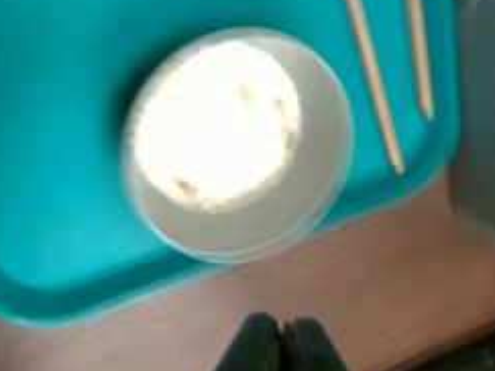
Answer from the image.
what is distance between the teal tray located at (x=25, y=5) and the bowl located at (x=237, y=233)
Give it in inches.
6.3 inches
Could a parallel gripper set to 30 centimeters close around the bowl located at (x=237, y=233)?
yep
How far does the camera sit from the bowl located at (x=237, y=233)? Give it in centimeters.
35.9 centimeters
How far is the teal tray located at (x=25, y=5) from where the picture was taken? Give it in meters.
0.317 meters
